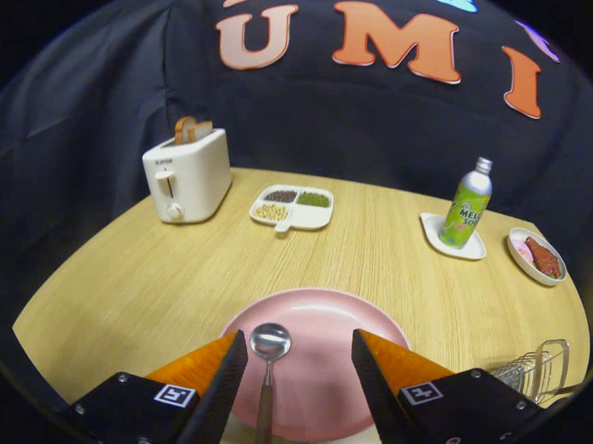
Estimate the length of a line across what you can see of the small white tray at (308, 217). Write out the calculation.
True size ≈ 16.4 cm
Edge pixels: (252, 205), (332, 213)
Size in the image = √((332 − 252)² + (213 − 205)²) = 80 px
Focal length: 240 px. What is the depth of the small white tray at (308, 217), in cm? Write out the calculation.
Distance from the camera = focal length × true size ÷ size in the image = 240 × 16.4 ÷ 80 = 49.2 cm
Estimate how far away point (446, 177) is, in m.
0.591
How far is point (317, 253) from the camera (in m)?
0.382
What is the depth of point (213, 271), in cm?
34.0
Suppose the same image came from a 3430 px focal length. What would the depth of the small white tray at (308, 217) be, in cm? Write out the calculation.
Distance from the camera = focal length × true size ÷ size in the image = 3430 × 16.4 ÷ 80 = 703.1 cm
